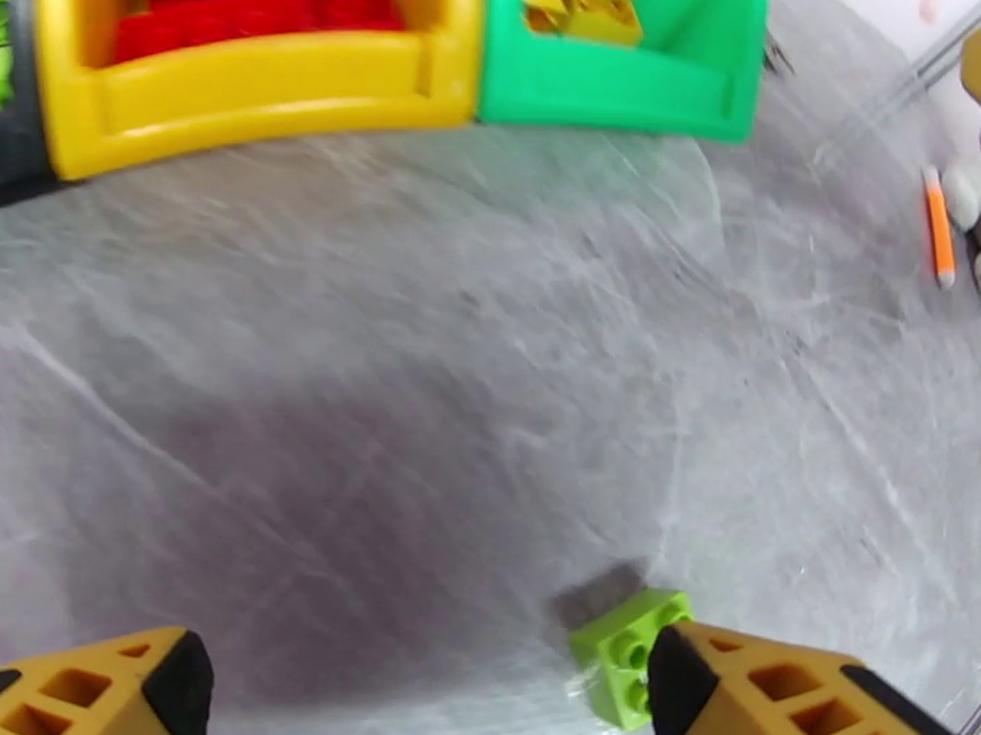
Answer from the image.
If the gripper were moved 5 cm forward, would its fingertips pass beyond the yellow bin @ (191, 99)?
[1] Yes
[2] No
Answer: [2]
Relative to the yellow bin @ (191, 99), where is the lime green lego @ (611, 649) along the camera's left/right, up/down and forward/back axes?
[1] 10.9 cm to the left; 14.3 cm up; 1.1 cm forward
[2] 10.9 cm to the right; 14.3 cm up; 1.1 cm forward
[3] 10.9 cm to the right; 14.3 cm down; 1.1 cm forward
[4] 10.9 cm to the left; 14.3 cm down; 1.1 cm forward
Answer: [3]
